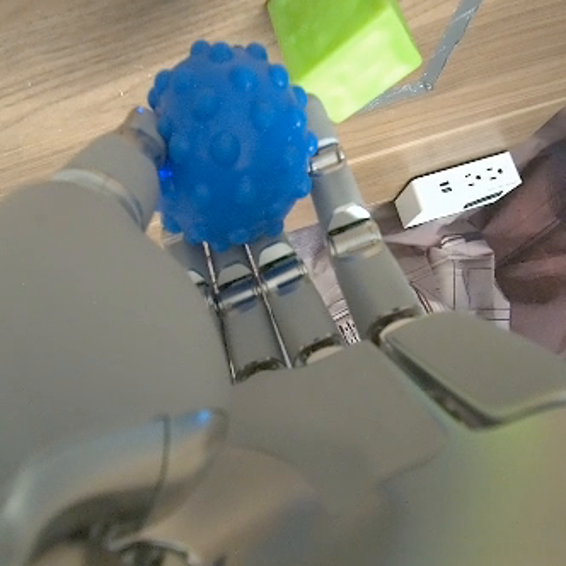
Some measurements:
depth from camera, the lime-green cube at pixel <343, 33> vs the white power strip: closer
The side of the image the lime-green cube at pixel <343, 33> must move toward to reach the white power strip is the right.
